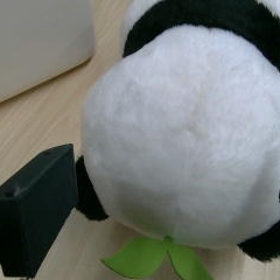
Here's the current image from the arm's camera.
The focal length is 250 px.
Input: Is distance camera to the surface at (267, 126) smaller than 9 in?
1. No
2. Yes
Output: 2
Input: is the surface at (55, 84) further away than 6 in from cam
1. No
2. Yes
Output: 2
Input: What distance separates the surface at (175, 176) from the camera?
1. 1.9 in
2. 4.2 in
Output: 2
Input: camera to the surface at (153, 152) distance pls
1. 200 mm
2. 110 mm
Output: 2
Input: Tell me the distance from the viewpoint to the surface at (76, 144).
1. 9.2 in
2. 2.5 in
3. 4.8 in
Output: 1
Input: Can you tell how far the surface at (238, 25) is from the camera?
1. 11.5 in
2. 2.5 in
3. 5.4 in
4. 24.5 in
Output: 3
